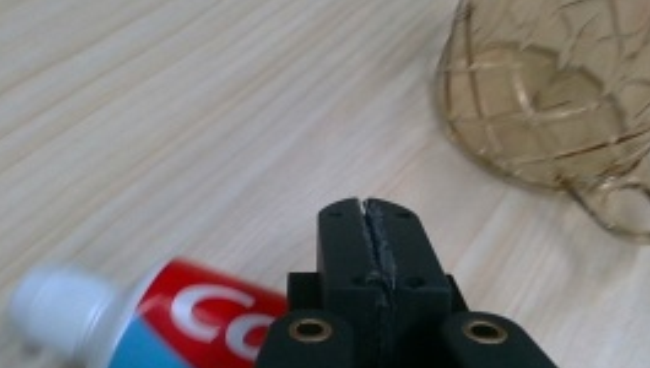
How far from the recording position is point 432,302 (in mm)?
78

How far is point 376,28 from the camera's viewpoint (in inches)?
7.86

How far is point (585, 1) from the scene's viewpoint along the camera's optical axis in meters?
0.121

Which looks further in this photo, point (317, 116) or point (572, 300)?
point (317, 116)

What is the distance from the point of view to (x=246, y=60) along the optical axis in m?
0.183

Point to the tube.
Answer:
(175, 339)

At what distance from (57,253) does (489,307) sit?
0.377 feet

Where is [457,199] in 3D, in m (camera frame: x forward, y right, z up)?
(0.161, 0.040, -0.005)

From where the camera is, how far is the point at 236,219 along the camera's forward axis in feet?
0.488

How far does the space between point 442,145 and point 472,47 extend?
33 millimetres

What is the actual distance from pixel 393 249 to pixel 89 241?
90mm

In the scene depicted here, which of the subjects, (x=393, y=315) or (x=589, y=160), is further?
(x=589, y=160)

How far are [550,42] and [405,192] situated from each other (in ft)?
0.183

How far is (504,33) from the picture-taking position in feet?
0.463

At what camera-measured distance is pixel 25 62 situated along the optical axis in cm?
17.1

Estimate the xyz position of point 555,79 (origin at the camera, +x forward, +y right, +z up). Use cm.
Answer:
(13.9, 5.9, 2.7)

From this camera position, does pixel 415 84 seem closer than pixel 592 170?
No

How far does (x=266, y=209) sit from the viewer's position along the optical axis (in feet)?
0.497
